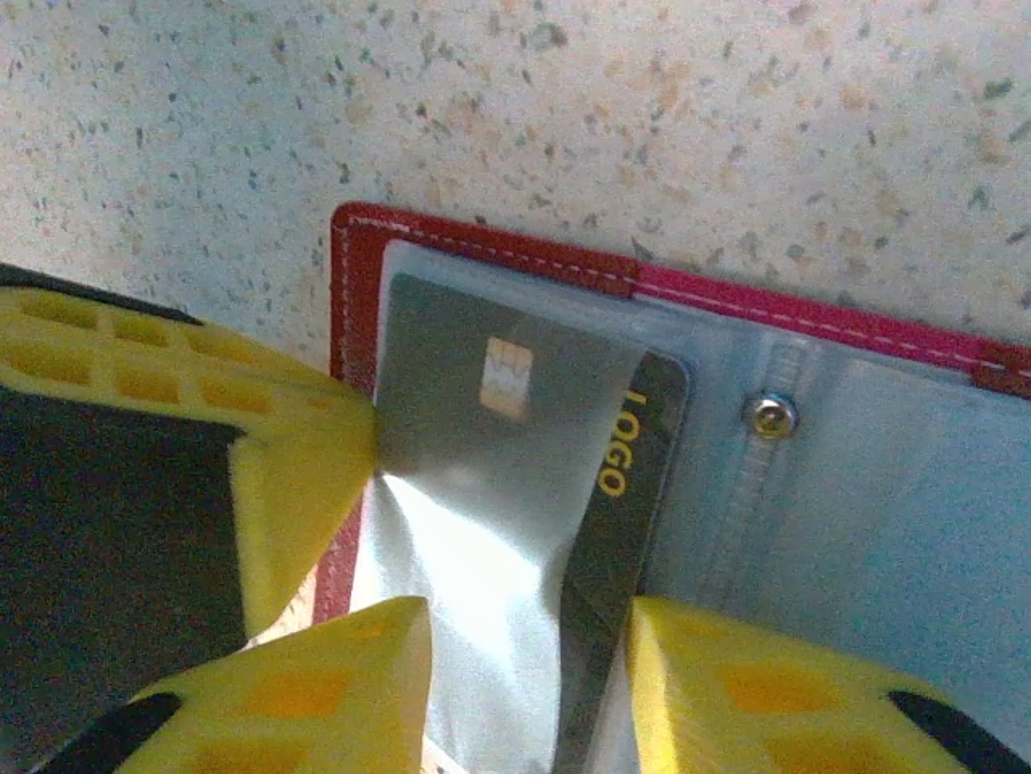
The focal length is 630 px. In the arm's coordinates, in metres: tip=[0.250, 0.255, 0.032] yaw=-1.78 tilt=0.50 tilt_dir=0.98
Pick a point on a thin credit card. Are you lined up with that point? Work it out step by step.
Thin credit card: pixel (606, 557)
Spot straight below the gripper: (565, 579)
Offset right in the image ≈ 0.007 m
Offset up in the image ≈ 0.006 m
Image right, in the arm's axes = (cos(yaw), sin(yaw)) = (cos(-1.78), sin(-1.78)) = (-0.208, -0.978)
Image up, in the arm's axes = (-sin(yaw), cos(yaw)) = (0.978, -0.208)
Move = offset right × image right + offset up × image up = 0.007 × (-0.208, -0.978) + 0.006 × (0.978, -0.208) = (0.004, -0.008) m
Goal = tip + move = (0.250, 0.255) + (0.004, -0.008) = (0.254, 0.247) m
Distance to move = √(0.004² + (-0.008)²) = 0.009 m
Lined up (within 0.02 m)? 0.009 < 0.02, so yes
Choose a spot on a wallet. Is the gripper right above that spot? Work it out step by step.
Wallet: pixel (832, 491)
Spot straight below the gripper: (565, 579)
Offset right in the image ≈ 0.037 m
Offset up in the image ≈ 0.022 m
Image right, in the arm's axes = (cos(yaw), sin(yaw)) = (cos(-1.78), sin(-1.78)) = (-0.208, -0.978)
Image up, in the arm's axes = (-sin(yaw), cos(yaw)) = (0.978, -0.208)
Move = offset right × image right + offset up × image up = 0.037 × (-0.208, -0.978) + 0.022 × (0.978, -0.208) = (0.014, -0.041) m
Goal = tip + move = (0.250, 0.255) + (0.014, -0.041) = (0.264, 0.214) m
Distance to move = √(0.014² + (-0.041)²) = 0.043 m
Lined up (within 0.02 m)? 0.043 ≥ 0.02, so no
